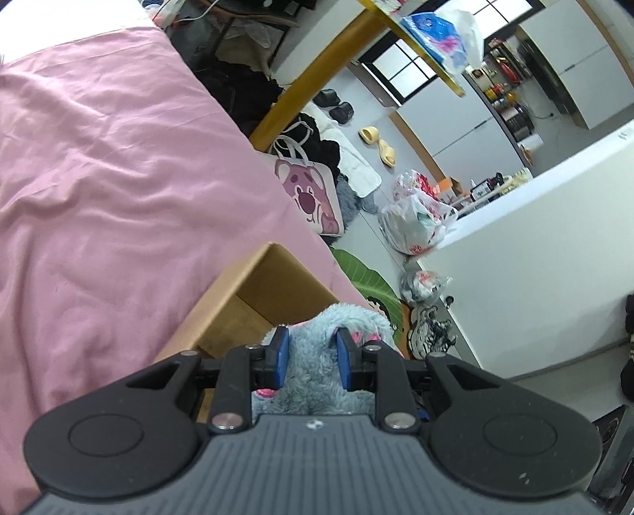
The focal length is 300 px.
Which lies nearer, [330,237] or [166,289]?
[166,289]

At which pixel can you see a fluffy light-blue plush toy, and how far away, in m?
(317, 356), 0.146 m

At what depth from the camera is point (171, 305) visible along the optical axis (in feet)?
0.784

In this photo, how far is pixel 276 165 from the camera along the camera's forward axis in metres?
0.880

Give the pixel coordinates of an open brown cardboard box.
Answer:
[273, 289]

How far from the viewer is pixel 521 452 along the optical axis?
1.62 inches

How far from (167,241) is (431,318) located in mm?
1113

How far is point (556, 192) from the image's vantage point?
0.812 meters

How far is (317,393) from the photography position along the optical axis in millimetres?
144

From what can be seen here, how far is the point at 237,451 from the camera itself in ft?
0.163

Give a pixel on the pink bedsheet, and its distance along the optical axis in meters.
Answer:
(119, 178), 0.236 meters

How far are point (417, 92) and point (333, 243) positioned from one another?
5.419ft

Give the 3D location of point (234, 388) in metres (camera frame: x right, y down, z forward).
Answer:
(-0.022, 0.034, 0.075)

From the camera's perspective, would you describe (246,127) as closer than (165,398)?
No

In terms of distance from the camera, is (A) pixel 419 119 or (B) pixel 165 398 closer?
(B) pixel 165 398

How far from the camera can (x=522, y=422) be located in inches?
1.96

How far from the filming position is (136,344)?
0.676 ft

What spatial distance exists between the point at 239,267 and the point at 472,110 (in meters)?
2.241

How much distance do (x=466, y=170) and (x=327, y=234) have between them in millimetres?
1606

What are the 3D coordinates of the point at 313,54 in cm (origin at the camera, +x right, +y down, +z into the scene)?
(-0.5, -105.2, 119.6)
